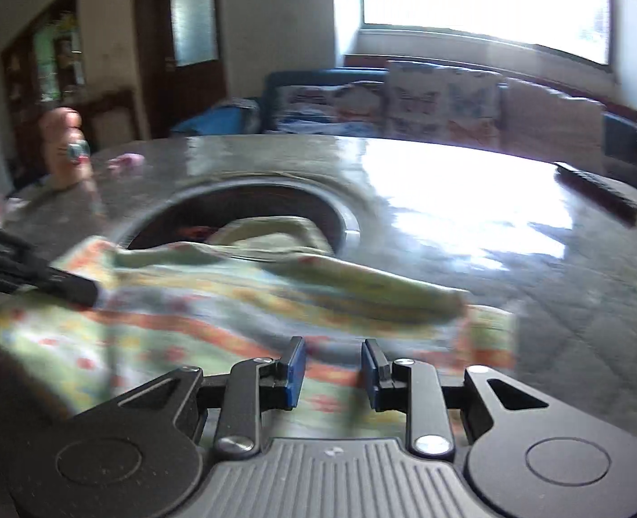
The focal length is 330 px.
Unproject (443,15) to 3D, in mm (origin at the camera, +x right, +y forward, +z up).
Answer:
(926, 1911, 1864)

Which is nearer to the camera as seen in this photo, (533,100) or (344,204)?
(344,204)

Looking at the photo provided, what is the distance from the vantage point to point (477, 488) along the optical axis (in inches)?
1.58

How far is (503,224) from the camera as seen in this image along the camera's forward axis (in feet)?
0.954

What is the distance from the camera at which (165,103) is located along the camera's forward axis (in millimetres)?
2430

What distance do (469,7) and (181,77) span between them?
2.352 metres

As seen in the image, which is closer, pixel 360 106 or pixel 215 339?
pixel 215 339

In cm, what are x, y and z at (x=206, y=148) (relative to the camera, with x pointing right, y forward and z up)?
(-20.2, 55.4, 19.7)

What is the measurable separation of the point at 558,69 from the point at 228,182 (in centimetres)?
262.5

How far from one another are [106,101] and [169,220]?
2.932 metres

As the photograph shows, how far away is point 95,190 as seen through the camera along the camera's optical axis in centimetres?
45.0

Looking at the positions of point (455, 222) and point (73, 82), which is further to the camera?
point (73, 82)

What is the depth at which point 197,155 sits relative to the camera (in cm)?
52.5

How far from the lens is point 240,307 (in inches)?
7.28

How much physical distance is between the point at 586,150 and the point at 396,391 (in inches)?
73.39

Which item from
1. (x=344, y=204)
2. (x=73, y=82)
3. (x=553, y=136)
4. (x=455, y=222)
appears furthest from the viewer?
(x=73, y=82)

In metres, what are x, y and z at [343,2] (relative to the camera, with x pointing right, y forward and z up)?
(0.135, 1.648, 1.620)

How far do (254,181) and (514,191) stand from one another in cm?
32.7

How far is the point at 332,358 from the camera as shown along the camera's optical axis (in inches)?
6.34

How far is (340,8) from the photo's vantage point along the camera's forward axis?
161.3cm

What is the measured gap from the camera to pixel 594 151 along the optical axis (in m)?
1.216

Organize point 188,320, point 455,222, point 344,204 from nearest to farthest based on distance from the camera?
point 188,320, point 455,222, point 344,204

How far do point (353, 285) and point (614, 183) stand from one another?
1.780ft
